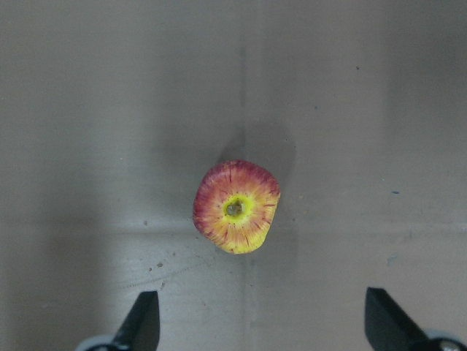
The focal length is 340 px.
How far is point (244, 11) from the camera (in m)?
0.28
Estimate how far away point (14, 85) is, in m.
0.29
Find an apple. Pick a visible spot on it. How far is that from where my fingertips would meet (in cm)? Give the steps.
Where the fingertips would meet: pixel (260, 298), depth ≈ 16.0 cm
Apple: pixel (238, 194), depth ≈ 24.0 cm
Forward = object depth − fingertip depth = 24.0 − 16.0 = 8.0 cm
Right of the fingertips ≈ -0.9 cm
Down from the fingertips ≈ -4.5 cm
Straight-line distance = √(forward² + right² + down²) = √(8.0² + (-0.9)² + (-4.5)²) = 9.2 cm
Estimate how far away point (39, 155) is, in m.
0.30
